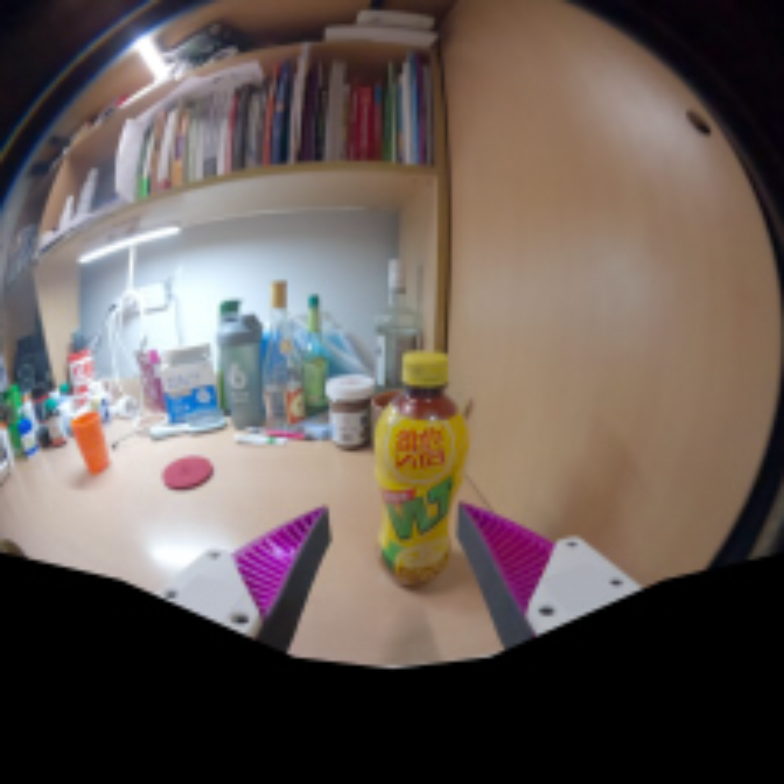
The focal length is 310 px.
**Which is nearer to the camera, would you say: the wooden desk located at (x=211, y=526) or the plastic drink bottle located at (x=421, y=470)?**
The plastic drink bottle.

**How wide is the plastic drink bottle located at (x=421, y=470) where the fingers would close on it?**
5.9cm.

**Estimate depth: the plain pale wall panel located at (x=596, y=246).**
17.7cm.

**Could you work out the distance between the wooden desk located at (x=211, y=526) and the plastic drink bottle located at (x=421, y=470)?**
27.4cm.

